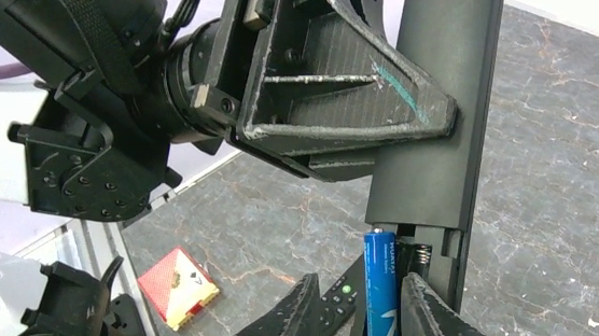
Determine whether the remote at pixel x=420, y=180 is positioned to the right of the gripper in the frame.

Yes.

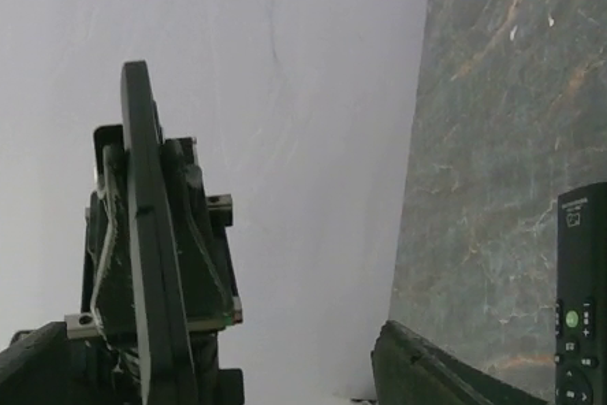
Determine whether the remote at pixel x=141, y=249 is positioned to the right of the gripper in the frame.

No.

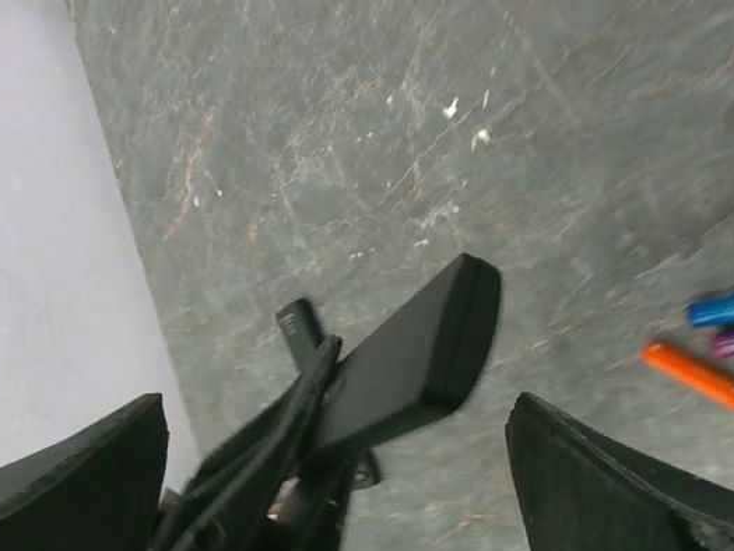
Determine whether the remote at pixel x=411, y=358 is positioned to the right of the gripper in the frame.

Yes.

